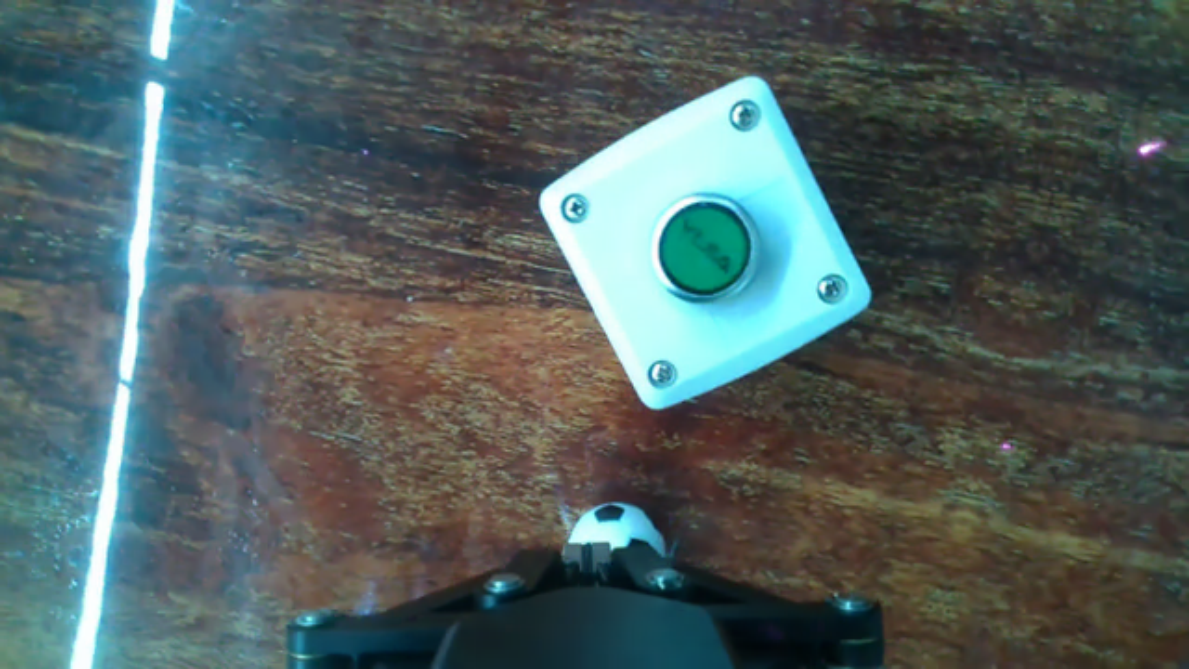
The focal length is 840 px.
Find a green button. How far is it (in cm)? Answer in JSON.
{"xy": [703, 248], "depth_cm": 21.8}
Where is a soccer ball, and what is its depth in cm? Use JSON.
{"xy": [614, 523], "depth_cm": 28.7}
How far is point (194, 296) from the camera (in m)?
0.321
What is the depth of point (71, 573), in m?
0.340
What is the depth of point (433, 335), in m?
0.315
